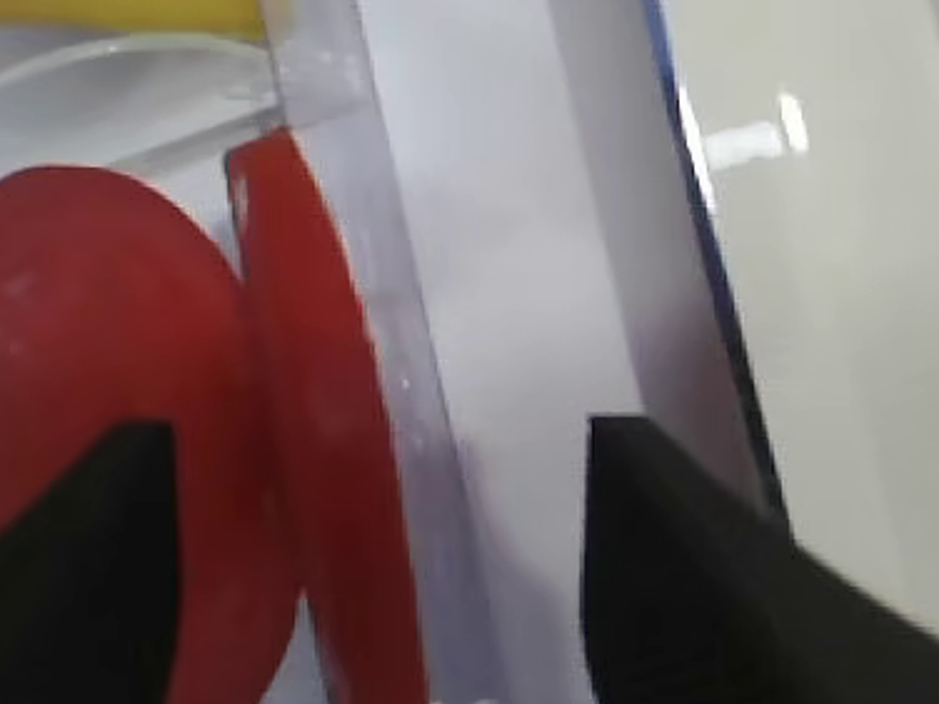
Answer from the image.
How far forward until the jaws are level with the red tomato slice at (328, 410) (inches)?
~0.7 in
